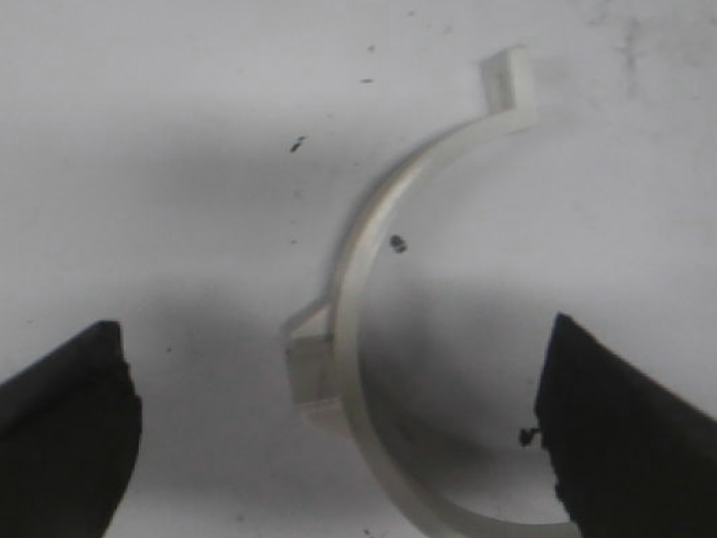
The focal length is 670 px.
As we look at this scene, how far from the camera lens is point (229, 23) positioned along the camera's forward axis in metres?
0.173

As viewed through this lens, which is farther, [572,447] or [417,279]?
[417,279]

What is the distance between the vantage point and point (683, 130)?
190 mm

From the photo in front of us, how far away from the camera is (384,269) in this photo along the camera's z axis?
183 millimetres

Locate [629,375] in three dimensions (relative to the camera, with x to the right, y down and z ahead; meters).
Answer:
(0.037, 0.014, 0.093)

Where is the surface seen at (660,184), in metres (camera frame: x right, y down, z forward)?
(0.085, -0.024, 0.190)

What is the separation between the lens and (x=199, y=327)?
178mm

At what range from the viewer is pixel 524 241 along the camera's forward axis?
187mm

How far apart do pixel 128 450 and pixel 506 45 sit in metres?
0.140

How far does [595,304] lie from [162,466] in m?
0.125

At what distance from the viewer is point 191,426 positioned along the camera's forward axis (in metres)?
0.179

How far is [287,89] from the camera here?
0.176m

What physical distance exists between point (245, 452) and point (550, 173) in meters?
0.113

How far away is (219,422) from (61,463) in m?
0.094

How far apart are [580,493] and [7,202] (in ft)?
0.487

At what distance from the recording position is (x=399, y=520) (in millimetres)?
187

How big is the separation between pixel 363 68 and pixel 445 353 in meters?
0.081

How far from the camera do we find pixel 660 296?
0.193 meters

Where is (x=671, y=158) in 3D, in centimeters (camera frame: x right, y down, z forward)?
(8.9, -3.1, 19.0)

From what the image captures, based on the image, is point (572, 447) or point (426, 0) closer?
point (572, 447)
